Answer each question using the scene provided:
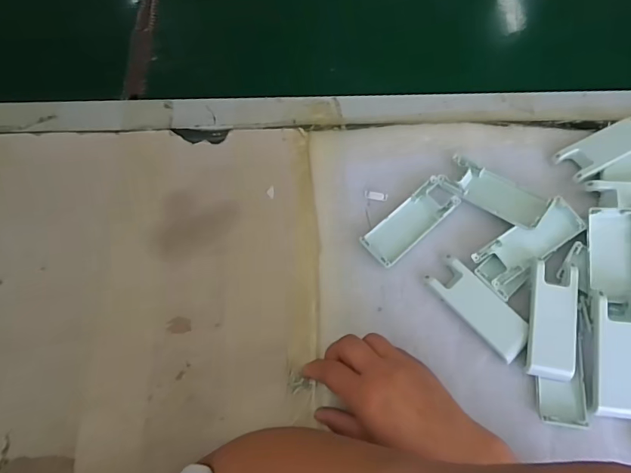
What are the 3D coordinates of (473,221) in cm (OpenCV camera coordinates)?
(15.4, -1.5, 40.7)

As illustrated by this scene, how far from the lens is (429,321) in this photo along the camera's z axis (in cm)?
38.4

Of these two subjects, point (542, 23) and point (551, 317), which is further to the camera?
point (542, 23)

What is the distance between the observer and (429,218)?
1.351 ft

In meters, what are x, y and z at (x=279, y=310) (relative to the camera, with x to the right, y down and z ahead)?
(-0.033, 0.069, 0.395)

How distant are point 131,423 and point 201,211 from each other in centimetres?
20.2

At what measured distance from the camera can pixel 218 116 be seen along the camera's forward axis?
0.47 m

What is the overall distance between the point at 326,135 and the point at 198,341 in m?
0.24

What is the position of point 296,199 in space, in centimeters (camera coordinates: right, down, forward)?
(-1.9, -3.8, 43.1)

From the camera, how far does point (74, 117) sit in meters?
0.45

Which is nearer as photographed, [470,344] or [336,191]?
[470,344]

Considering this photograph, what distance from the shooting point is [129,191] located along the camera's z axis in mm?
484

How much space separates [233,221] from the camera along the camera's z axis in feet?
1.41

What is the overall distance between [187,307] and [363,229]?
0.601 feet

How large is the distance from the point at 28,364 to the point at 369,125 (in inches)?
16.27

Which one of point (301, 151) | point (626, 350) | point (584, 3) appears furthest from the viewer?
point (584, 3)

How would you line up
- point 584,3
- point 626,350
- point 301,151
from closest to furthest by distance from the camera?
point 626,350
point 301,151
point 584,3

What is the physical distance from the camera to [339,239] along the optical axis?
1.359ft

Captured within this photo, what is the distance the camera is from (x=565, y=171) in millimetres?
429

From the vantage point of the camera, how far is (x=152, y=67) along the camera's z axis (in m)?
0.52

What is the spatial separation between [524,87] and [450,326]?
119.5 cm

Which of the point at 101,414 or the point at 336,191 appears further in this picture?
the point at 336,191

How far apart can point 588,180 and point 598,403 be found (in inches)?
8.20
